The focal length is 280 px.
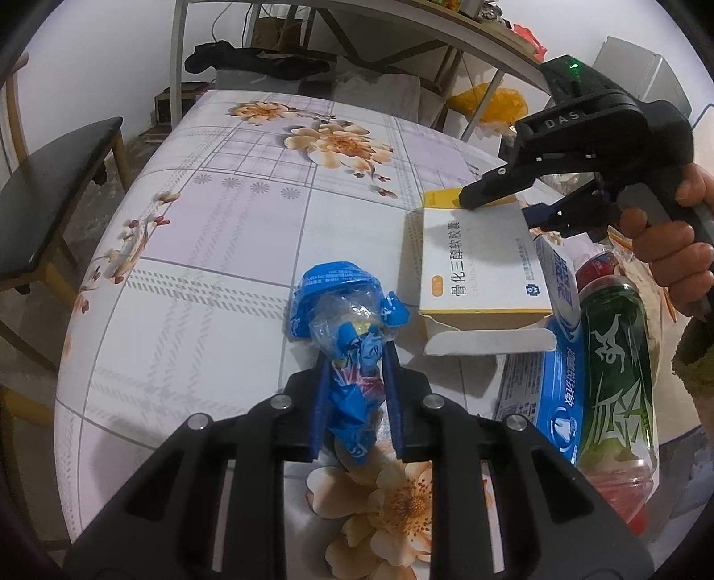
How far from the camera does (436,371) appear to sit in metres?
0.136

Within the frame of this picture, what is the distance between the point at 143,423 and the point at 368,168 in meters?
0.254

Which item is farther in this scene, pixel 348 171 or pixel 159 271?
pixel 348 171

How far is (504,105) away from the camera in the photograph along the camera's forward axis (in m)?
1.228

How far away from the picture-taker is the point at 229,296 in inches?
5.06

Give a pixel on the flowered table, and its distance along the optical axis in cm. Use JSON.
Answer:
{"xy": [214, 232], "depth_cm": 14.9}

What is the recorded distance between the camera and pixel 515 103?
4.038ft

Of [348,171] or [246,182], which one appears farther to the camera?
[348,171]

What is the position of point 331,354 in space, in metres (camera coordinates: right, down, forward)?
(-0.011, 0.027, 0.104)

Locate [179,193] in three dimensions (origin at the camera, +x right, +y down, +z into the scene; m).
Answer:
(-0.130, -0.067, 0.159)

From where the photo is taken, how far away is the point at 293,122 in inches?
10.58

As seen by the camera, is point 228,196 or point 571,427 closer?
point 571,427

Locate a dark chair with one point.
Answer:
(49, 188)

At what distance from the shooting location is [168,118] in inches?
38.78

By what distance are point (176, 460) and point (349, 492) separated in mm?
75

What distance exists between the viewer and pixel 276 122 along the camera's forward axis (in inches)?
10.21

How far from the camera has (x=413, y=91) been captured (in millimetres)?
990

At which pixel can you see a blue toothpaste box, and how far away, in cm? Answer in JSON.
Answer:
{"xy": [545, 402], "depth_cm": 10.3}

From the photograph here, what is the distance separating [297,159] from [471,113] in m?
1.537

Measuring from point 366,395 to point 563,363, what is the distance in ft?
0.387

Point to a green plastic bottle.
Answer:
[616,375]
